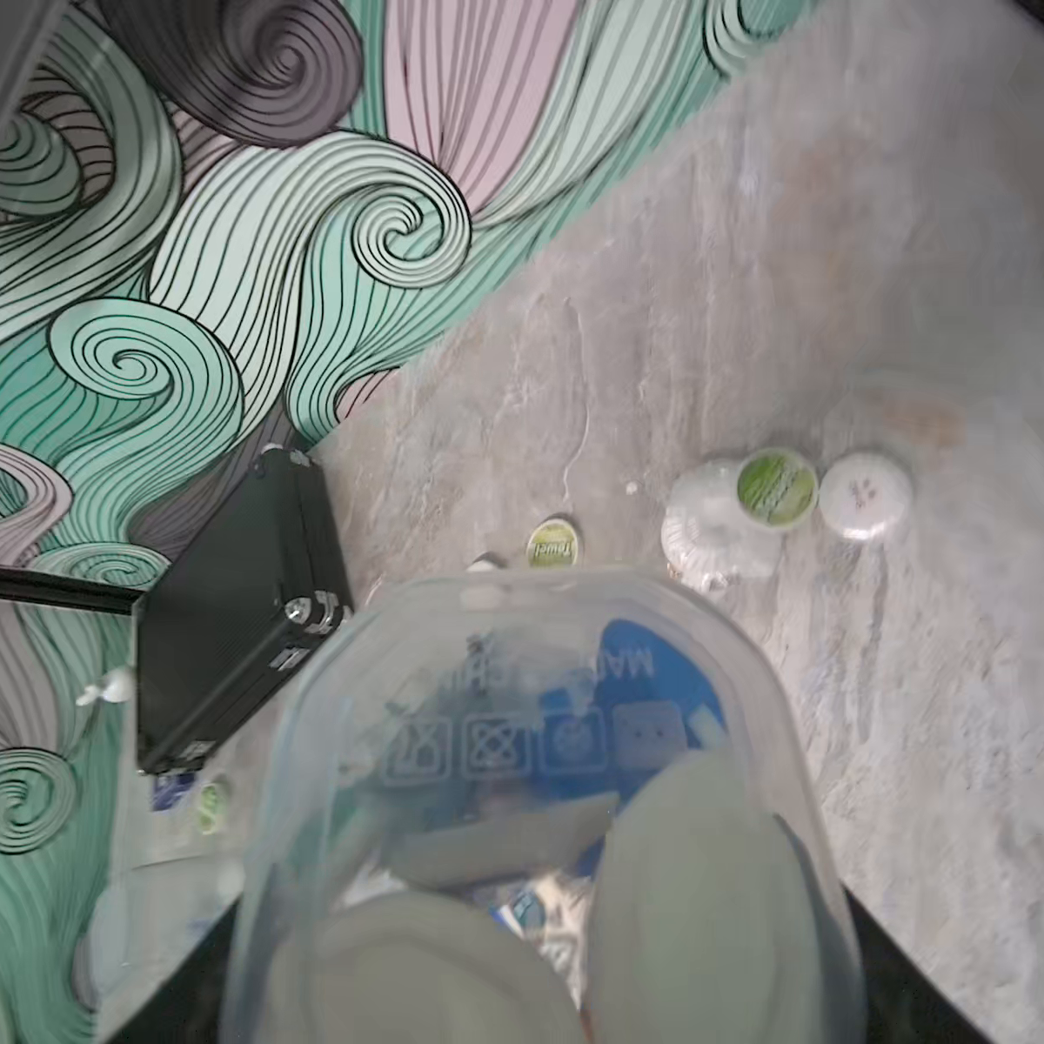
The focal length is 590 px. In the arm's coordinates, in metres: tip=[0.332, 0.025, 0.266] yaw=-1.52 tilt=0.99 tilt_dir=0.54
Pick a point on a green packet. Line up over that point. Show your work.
Green packet: pixel (552, 545)
Where the gripper would land: (848, 791)
Error right in the picture ≈ -0.174 m
Error up in the picture ≈ 0.154 m
Picture right, in the arm's axes = (cos(yaw), sin(yaw)) = (cos(-1.52), sin(-1.52)) = (0.051, -0.999)
Picture up, in the arm's axes = (-sin(yaw), cos(yaw)) = (0.999, 0.051)
Move = error right * picture right + error up * picture up = -0.174 * (0.051, -0.999) + 0.154 * (0.999, 0.051) = (0.145, 0.182) m
Goal = tip + move = (0.332, 0.025) + (0.145, 0.182) = (0.477, 0.207) m
Distance to move = sqrt(0.145^2 + 0.182^2) = 0.233 m
Already lined up (within 0.02 m)? 0.233 >= 0.02, so no
